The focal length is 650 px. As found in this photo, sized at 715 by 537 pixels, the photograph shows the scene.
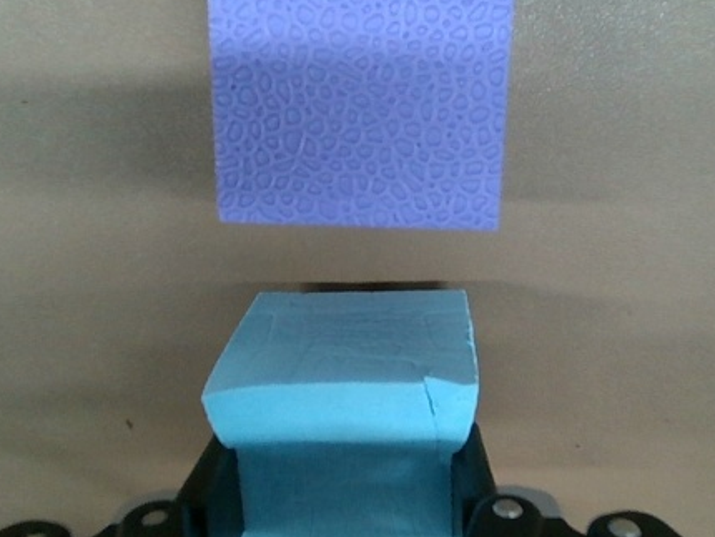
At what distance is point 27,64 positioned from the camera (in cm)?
19.0

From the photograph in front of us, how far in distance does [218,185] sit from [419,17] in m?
0.05

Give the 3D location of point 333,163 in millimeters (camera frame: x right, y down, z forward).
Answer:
(-5, -21, 128)

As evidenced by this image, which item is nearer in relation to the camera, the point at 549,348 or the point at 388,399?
the point at 388,399

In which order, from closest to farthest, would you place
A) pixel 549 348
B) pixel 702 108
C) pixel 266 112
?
1. pixel 266 112
2. pixel 702 108
3. pixel 549 348

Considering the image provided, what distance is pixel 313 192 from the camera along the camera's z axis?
0.430 ft

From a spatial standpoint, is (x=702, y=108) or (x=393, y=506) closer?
(x=393, y=506)

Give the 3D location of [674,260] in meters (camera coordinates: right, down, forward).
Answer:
(0.096, -0.002, 0.191)

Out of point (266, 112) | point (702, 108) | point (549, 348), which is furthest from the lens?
point (549, 348)

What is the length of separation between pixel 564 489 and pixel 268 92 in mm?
171

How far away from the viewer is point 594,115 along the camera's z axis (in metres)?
0.18

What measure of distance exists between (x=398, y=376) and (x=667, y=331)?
10.8cm

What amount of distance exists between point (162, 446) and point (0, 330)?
66 millimetres

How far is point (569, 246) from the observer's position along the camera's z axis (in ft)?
0.63

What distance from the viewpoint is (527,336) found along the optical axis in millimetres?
204

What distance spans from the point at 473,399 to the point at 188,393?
120 millimetres

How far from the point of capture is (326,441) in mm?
140

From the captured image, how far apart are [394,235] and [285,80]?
82 millimetres

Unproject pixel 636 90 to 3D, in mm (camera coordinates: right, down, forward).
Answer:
(79, -50, 175)

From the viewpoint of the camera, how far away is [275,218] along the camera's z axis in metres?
0.13

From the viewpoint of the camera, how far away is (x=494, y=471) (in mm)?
221

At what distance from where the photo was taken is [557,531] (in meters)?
0.12

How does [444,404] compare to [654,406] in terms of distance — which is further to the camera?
[654,406]
